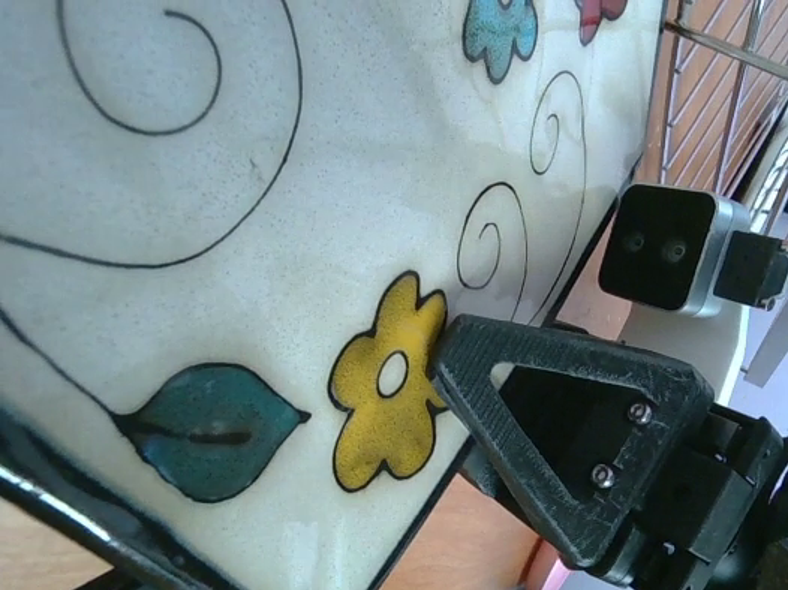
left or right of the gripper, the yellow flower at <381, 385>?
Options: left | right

left

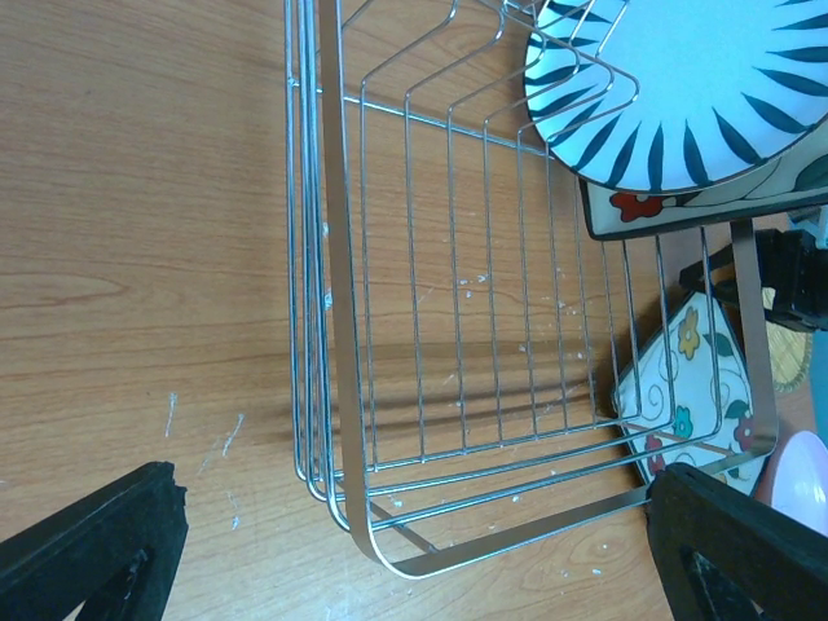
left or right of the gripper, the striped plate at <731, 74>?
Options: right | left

right

